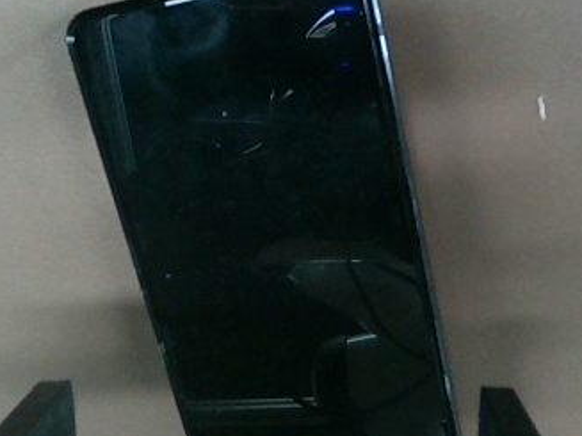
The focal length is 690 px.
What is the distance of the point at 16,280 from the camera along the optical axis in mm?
190

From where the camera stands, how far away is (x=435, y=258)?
17.8cm

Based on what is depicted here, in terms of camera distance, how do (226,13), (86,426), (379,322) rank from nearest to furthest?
(226,13) → (379,322) → (86,426)

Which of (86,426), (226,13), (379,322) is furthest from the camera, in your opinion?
(86,426)

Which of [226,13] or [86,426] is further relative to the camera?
[86,426]

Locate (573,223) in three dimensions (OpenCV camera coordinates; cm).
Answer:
(7.2, 0.1, 17.2)

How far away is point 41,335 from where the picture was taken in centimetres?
19.6

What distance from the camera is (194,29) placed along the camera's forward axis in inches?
5.77

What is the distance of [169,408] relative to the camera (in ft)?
0.659

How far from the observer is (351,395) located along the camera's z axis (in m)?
0.175

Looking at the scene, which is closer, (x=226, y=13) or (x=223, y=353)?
(x=226, y=13)

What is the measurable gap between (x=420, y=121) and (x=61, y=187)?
0.093m

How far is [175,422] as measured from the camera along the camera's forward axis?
202 mm

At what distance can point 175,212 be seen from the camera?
6.37 inches

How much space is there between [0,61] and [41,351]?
8.0 centimetres

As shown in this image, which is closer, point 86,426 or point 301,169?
point 301,169

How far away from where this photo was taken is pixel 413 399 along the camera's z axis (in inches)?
6.84

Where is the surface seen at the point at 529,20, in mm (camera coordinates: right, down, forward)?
(56, -46, 156)

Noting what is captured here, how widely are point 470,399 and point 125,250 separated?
10.2cm

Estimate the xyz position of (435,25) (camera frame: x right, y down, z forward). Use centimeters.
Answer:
(3.4, -4.5, 15.8)

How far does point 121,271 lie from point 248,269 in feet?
0.134

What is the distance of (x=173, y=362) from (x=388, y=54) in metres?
0.092

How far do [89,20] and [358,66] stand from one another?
0.059 meters
